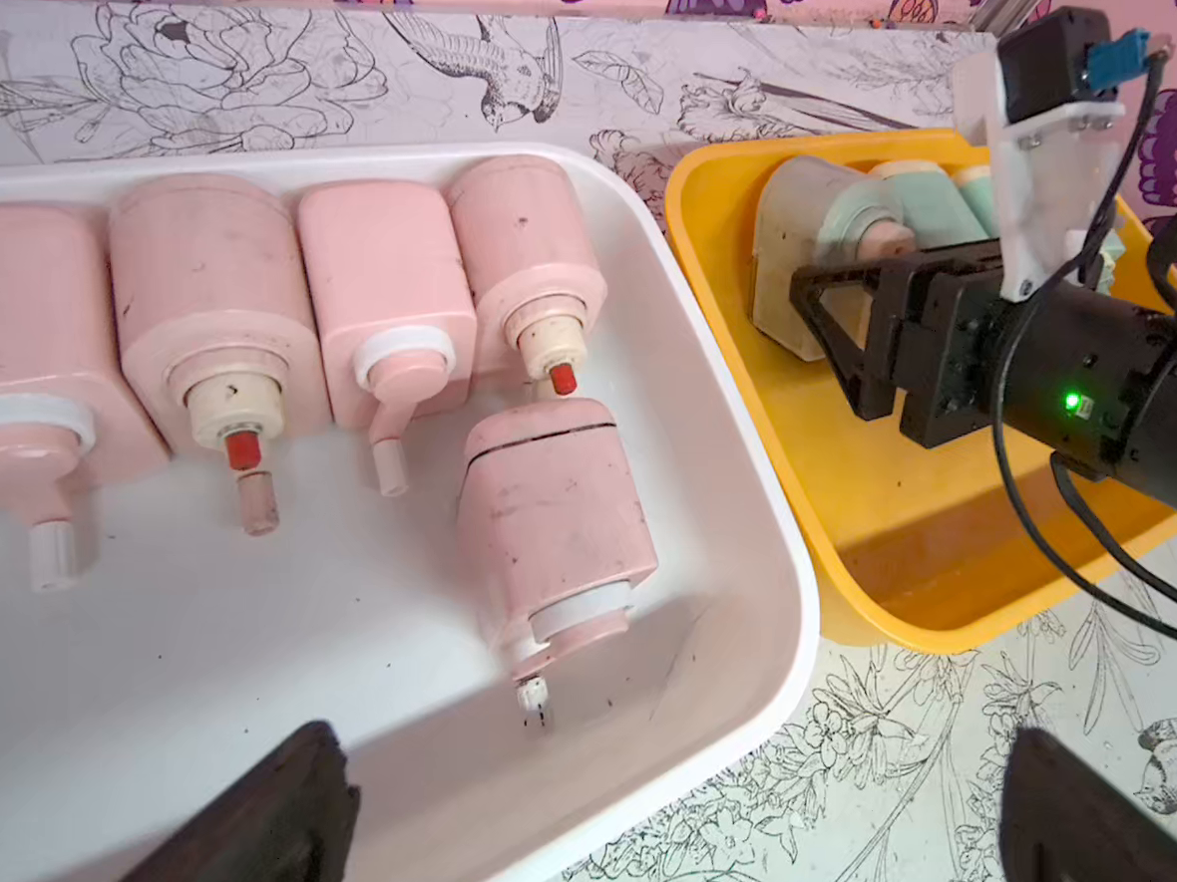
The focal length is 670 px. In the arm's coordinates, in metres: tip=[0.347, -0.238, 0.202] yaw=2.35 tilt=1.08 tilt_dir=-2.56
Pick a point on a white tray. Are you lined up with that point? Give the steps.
White tray: pixel (61, 779)
Spot straight below the gripper: (507, 813)
Gap right in the picture: about -0.137 m
Gap up in the picture: about 0.008 m
Picture right, in the arm's axes = (cos(yaw), sin(yaw)) = (cos(2.35), sin(2.35)) = (-0.703, 0.711)
Picture up, in the arm's axes = (-sin(yaw), cos(yaw)) = (-0.711, -0.703)
Move = gap right * picture right + gap up * picture up = -0.137 * (-0.703, 0.711) + 0.008 * (-0.711, -0.703) = (0.091, -0.103) m
New position = tip + move = (0.347, -0.238) + (0.091, -0.103) = (0.438, -0.341) m
Length of the move = sqrt(0.091^2 + (-0.103)^2) = 0.137 m
Lined up (within 0.02 m)? 0.137 >= 0.02, so no
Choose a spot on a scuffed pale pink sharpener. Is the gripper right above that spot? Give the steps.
Scuffed pale pink sharpener: pixel (556, 512)
Spot straight below the gripper: (507, 813)
Gap right in the picture: about -0.004 m
Gap up in the picture: about 0.077 m
Picture right, in the arm's axes = (cos(yaw), sin(yaw)) = (cos(2.35), sin(2.35)) = (-0.703, 0.711)
Picture up, in the arm's axes = (-sin(yaw), cos(yaw)) = (-0.711, -0.703)
Move = gap right * picture right + gap up * picture up = -0.004 * (-0.703, 0.711) + 0.077 * (-0.711, -0.703) = (-0.052, -0.057) m
New position = tip + move = (0.347, -0.238) + (-0.052, -0.057) = (0.295, -0.295) m
Length of the move = sqrt((-0.052)^2 + (-0.057)^2) = 0.077 m
Lined up (within 0.02 m)? 0.077 >= 0.02, so no
